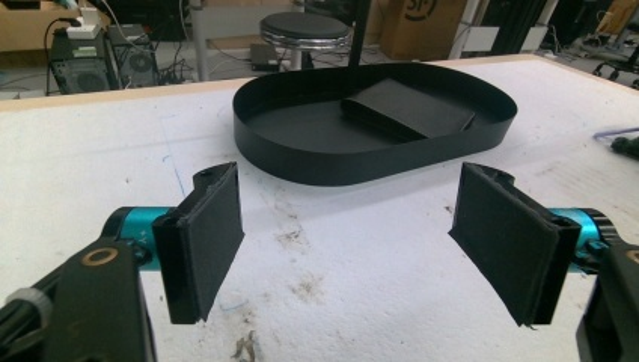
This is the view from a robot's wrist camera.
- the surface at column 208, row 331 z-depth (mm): 157
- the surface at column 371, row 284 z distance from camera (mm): 187
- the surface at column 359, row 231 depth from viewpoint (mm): 218
